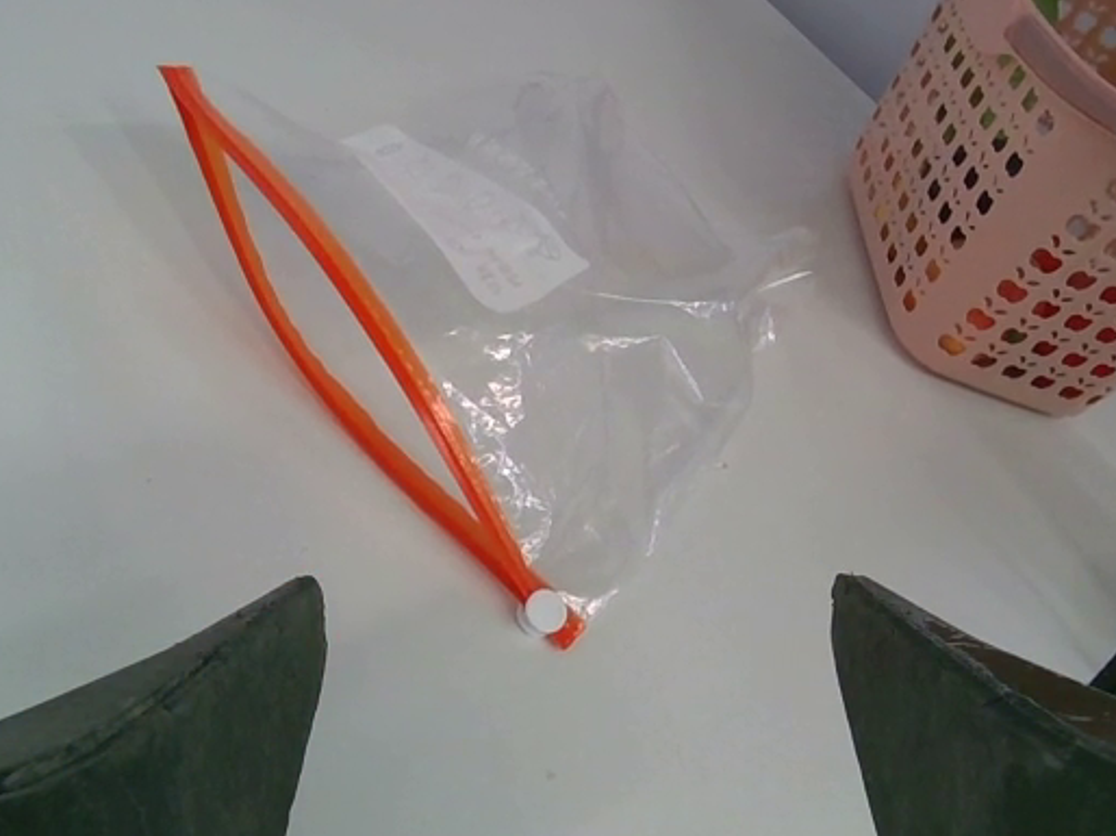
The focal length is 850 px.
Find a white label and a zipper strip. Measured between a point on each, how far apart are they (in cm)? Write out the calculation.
White label: at (493, 235), depth: about 31.7 cm
Zipper strip: at (485, 533), depth: about 30.2 cm
Gap in the image plane: about 11.1 cm
Depth gap = 31.7 - 30.2 = 1.5 cm
Straight-line distance = sqrt(gap in the image plane^2 + depth gap^2) = sqrt(11.1^2 + 1.5^2) = 11.2 cm
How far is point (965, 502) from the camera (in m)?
0.447
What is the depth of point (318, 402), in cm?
32.6
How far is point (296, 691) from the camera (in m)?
0.134
